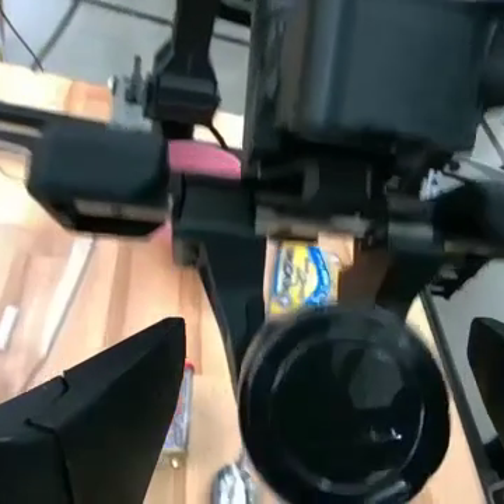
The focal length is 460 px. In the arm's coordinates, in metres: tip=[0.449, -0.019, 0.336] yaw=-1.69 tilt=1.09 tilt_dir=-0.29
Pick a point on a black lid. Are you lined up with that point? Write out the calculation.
Black lid: pixel (343, 392)
Spot straight below the gripper: below the image
Error right in the image: about -0.003 m
Error up in the image: about -0.019 m, after correcting for the viewing angle (in raw pixels, the point is above the landing spot)
Image right, in the arm's axes = (cos(yaw), sin(yaw)) = (cos(-1.69), sin(-1.69)) = (-0.119, -0.993)
Image up, in the arm's axes = (-sin(yaw), cos(yaw)) = (0.993, -0.119)
Move = error right * image right + error up * image up = -0.003 * (-0.119, -0.993) + (-0.019) * (0.993, -0.119) = (-0.019, 0.005) m
Target = tip + move = (0.449, -0.019) + (-0.019, 0.005) = (0.430, -0.014) m
Distance to move = sqrt((-0.019)^2 + 0.005^2) = 0.01965 m
Lined up (within 0.02 m)? 0.01965 < 0.02, so yes
